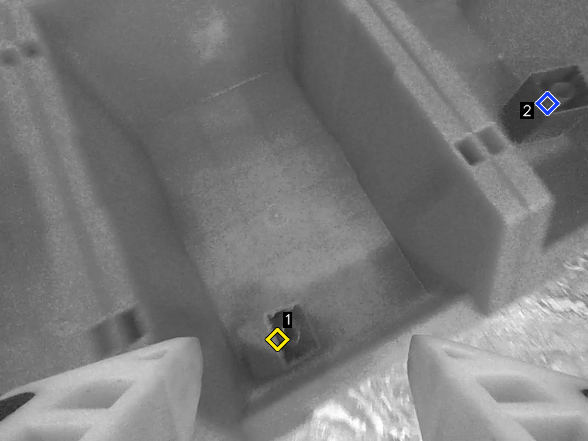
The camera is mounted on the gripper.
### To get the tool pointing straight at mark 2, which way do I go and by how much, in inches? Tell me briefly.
Roughly 6.1 inches right and 1.6 inches up.

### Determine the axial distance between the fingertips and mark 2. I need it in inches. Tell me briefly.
6.6 inches.

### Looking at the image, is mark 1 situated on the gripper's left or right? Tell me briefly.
Hmm, left.

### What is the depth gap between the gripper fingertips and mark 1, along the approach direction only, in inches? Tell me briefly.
3.5 inches ahead.

